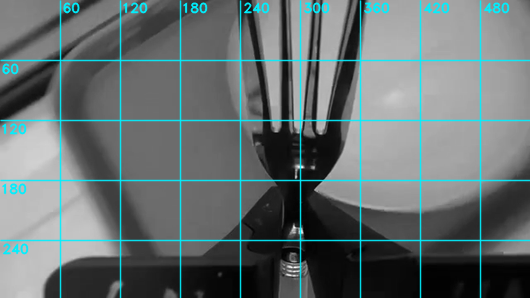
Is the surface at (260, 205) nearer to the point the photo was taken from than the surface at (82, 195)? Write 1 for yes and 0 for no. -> 1
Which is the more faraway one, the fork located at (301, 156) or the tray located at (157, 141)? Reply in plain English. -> As for the fork located at (301, 156) and the tray located at (157, 141), the farther away is the tray.
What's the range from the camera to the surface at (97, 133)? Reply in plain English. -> The distance from the camera to the surface at (97, 133) is 266 millimeters.
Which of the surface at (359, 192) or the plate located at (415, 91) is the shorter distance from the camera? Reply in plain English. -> Of the surface at (359, 192) and the plate located at (415, 91), the one in front from the camera's view is the surface at (359, 192).
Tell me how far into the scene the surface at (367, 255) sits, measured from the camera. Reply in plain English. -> From the lens, the surface at (367, 255) is about 54 millimeters away.
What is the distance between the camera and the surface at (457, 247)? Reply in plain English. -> From the viewpoint of this photo, the surface at (457, 247) is 211 millimeters away.
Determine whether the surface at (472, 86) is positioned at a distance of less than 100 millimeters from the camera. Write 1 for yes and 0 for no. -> 0
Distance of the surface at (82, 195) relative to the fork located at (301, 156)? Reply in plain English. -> The surface at (82, 195) lies at a distance from the fork located at (301, 156) of about 257 millimeters.
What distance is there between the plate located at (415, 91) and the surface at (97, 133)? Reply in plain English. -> The direct distance between the plate located at (415, 91) and the surface at (97, 133) works out to 309 millimeters.
